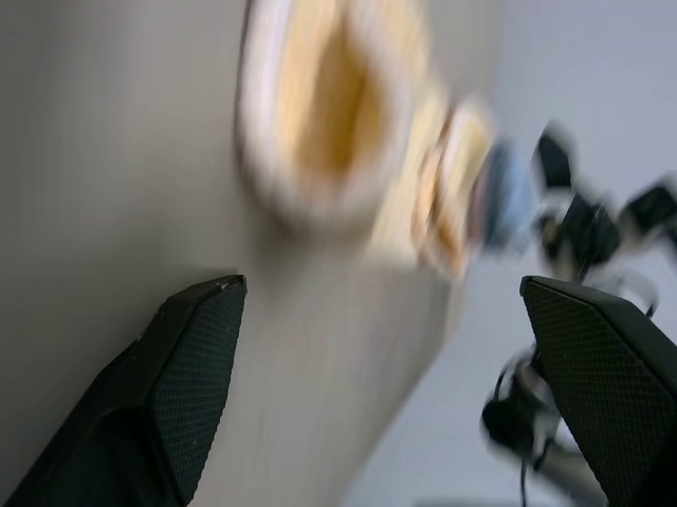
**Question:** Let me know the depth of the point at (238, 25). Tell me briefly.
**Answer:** Roughly 0.088 metres from the viewpoint.

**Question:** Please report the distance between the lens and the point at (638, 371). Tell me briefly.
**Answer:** 0.062 metres.

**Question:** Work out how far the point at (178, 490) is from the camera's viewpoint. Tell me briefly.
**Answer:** Approximately 0.064 metres.

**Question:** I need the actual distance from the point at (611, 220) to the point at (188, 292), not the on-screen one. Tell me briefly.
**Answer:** Approximately 0.356 metres.

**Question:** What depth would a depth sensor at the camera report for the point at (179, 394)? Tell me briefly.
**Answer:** Approximately 0.066 metres.

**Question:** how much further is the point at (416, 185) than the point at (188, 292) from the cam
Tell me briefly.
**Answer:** The point at (416, 185) is farther by 0.155 metres.

